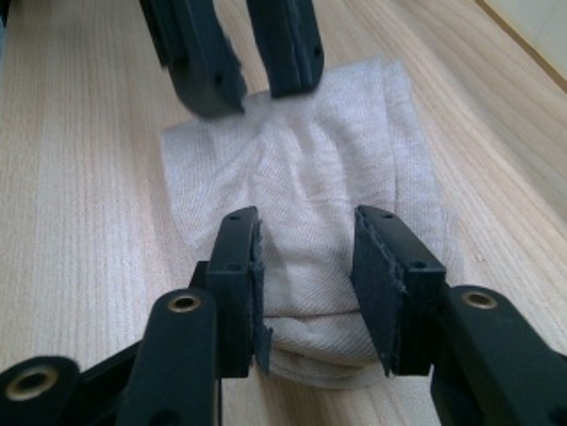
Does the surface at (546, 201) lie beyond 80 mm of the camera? yes
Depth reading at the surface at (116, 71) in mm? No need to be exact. around 174 mm
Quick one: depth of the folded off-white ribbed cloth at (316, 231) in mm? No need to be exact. around 97 mm
